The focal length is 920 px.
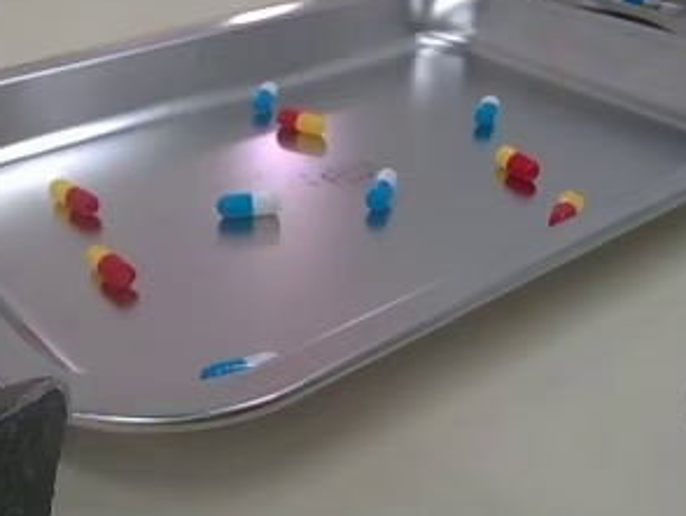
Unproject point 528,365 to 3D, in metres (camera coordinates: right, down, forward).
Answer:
(0.047, 0.027, 0.231)

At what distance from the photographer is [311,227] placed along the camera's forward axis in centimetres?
29.2

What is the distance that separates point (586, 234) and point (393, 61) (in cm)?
21.9

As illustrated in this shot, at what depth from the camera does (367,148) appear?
0.345 meters

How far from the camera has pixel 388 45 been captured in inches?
17.05

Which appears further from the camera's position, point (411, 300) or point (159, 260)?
point (159, 260)

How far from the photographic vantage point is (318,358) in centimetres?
18.0

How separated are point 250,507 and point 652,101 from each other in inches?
10.23

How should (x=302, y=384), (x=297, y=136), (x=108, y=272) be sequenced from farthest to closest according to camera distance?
(x=297, y=136) > (x=108, y=272) > (x=302, y=384)

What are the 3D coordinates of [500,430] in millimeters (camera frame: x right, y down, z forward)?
(36, 40, 210)

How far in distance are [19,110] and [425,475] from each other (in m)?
0.216

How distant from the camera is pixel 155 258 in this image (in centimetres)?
27.4

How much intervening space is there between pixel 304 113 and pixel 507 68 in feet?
0.365

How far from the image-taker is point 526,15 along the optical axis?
418mm

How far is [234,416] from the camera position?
6.64 inches

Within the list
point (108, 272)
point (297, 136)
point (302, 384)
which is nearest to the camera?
point (302, 384)

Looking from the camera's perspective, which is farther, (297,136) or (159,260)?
(297,136)

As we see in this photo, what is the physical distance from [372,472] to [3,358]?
81 millimetres

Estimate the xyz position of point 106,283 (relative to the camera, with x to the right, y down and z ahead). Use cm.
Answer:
(-6.8, 0.8, 26.3)

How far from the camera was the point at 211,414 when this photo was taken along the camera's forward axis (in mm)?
168

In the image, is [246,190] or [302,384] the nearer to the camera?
[302,384]

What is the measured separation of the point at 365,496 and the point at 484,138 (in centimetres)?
19.4

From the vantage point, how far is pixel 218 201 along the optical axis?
0.293 m
